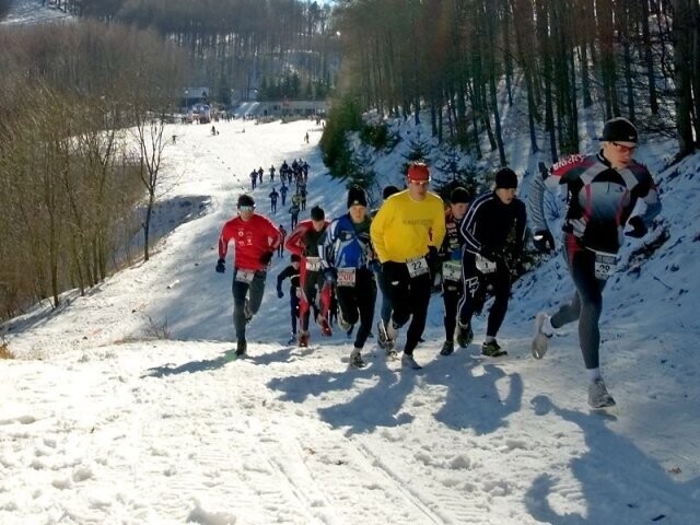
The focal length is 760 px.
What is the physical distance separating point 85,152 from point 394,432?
113ft

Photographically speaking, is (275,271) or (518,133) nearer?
(275,271)

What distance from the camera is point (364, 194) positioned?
938cm

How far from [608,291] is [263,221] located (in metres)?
5.50

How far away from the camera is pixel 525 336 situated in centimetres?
1017

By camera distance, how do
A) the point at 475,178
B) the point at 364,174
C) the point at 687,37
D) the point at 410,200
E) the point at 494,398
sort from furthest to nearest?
the point at 364,174, the point at 475,178, the point at 687,37, the point at 410,200, the point at 494,398

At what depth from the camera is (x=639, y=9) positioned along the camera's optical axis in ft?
79.2

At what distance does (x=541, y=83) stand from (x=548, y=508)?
3267cm

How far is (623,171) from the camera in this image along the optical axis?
5961 millimetres

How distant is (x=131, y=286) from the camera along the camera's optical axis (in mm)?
34469

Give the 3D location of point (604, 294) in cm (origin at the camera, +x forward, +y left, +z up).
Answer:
(1179, -397, -50)

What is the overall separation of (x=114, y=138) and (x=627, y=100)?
24973mm

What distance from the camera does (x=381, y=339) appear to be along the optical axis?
967 centimetres

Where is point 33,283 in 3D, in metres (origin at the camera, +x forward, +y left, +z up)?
(37.62, 15.76, -1.06)

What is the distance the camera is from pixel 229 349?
11.8m

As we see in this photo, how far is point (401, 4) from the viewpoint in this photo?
50.1m

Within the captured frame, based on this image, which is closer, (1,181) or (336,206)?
(1,181)

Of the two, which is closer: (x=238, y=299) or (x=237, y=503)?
(x=237, y=503)

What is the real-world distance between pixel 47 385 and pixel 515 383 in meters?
4.83

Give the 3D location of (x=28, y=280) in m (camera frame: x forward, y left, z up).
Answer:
(37.62, 15.98, -0.90)

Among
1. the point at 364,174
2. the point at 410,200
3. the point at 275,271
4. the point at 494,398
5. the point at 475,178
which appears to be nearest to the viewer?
the point at 494,398

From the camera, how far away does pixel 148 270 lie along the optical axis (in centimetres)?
3631

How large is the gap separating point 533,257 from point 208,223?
1233 inches
